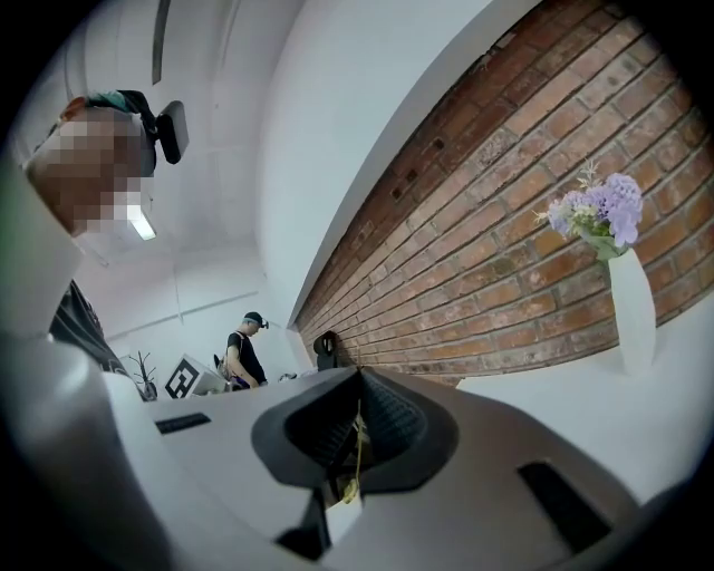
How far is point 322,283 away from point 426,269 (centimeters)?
80.9 cm
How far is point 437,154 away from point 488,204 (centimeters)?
19.4 cm
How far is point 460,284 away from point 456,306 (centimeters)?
6.5 cm
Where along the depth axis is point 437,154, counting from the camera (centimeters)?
36.5 cm
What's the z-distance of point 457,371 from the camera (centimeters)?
47.9 cm
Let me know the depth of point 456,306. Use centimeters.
44.6 cm
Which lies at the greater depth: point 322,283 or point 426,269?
point 322,283
